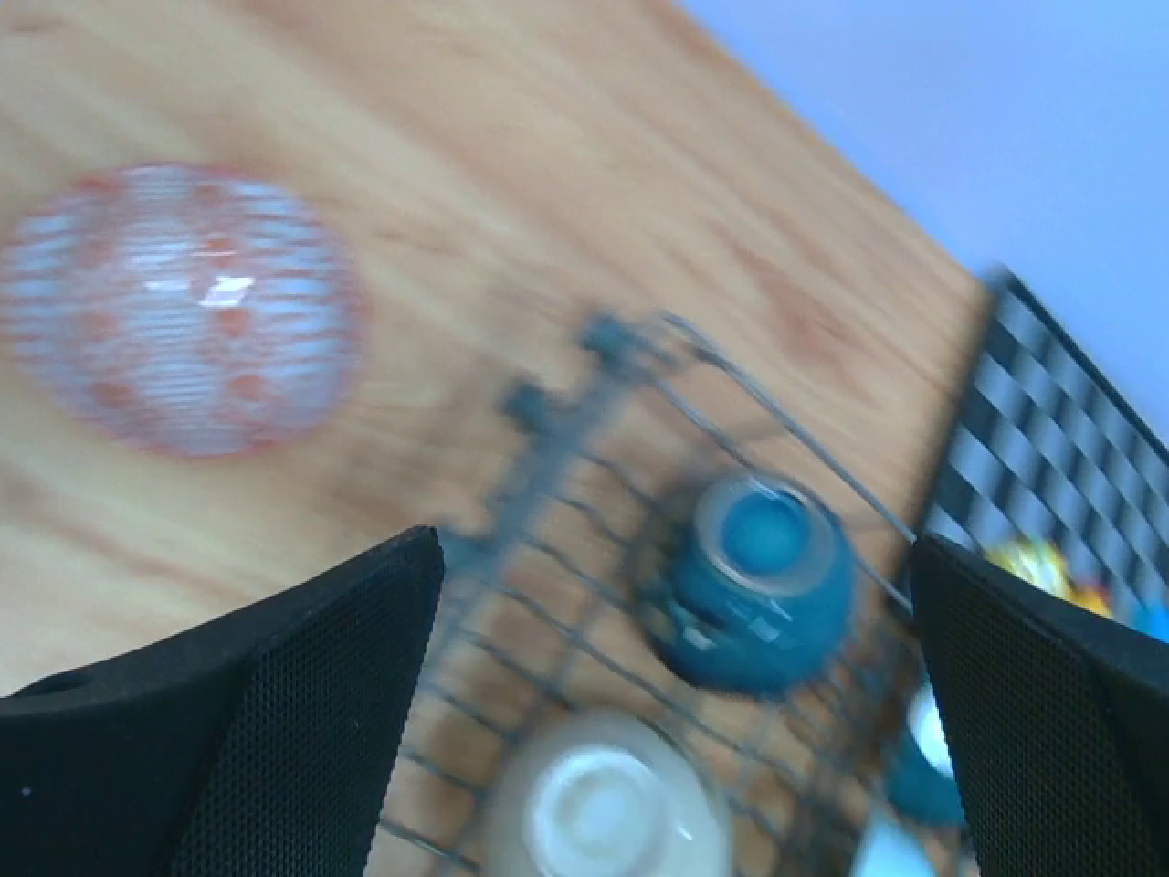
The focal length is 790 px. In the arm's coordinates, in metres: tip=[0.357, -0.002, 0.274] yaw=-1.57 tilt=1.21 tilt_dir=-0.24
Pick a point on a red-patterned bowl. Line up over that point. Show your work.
Red-patterned bowl: pixel (179, 300)
Going straight down, the gripper lands at: (370, 605)
Gap right in the picture ≈ -0.096 m
Gap up in the picture ≈ 0.114 m
Picture right, in the arm's axes = (cos(yaw), sin(yaw)) = (cos(-1.57), sin(-1.57)) = (0.001, -1.000)
Picture up, in the arm's axes = (-sin(yaw), cos(yaw)) = (1.000, 0.001)
Move = gap right * picture right + gap up * picture up = -0.096 * (0.001, -1.000) + 0.114 * (1.000, 0.001) = (0.114, 0.096) m
Goal = tip + move = (0.357, -0.002) + (0.114, 0.096) = (0.471, 0.094) m
Distance to move = sqrt(0.114^2 + 0.096^2) = 0.149 m
Lined up to begin with (within 0.02 m)? 0.149 >= 0.02, so no
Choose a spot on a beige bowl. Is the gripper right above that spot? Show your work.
Beige bowl: pixel (605, 799)
Going straight down, the gripper lands at: (370, 605)
Gap right in the picture ≈ 0.084 m
Gap up in the picture ≈ -0.077 m
Picture right, in the arm's axes = (cos(yaw), sin(yaw)) = (cos(-1.57), sin(-1.57)) = (0.001, -1.000)
Picture up, in the arm's axes = (-sin(yaw), cos(yaw)) = (1.000, 0.001)
Move = gap right * picture right + gap up * picture up = 0.084 * (0.001, -1.000) + (-0.077) * (1.000, 0.001) = (-0.077, -0.084) m
Goal = tip + move = (0.357, -0.002) + (-0.077, -0.084) = (0.280, -0.086) m
Distance to move = sqrt((-0.077)^2 + (-0.084)^2) = 0.114 m
Lined up (within 0.02 m)? 0.114 >= 0.02, so no
